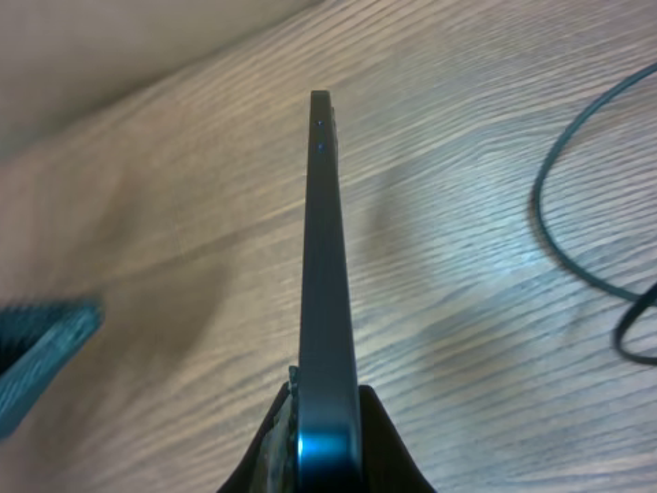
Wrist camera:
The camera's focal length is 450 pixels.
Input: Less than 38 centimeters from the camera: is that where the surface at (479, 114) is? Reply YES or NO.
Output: YES
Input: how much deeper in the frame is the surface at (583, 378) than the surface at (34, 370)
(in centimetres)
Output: 4.4
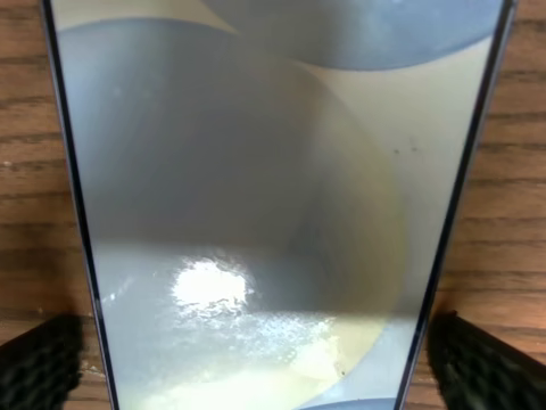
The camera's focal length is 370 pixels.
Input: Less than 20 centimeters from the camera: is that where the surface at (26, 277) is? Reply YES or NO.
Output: YES
